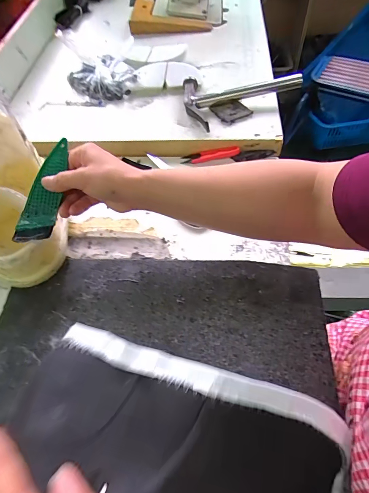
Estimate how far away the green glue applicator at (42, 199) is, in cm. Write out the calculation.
Endpoints: (65, 138), (24, 242)
Actual span ≈ 13.9 cm
Span in the image = √((65 - 24)² + (242 - 138)²) = 112 px
Focal length ≈ 310 px
Distance from the camera = focal length · actual span / span in the image = 310 · 13.9 / 112 = 38.5 cm
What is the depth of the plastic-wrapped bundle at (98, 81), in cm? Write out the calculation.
Endpoints: (67, 78), (137, 78)
Actual span ≈ 14.4 cm
Span in the image = 137 - 67 = 70 px
Distance from the camera = focal length · actual span / span in the image = 310 · 14.4 / 70 = 63.8 cm
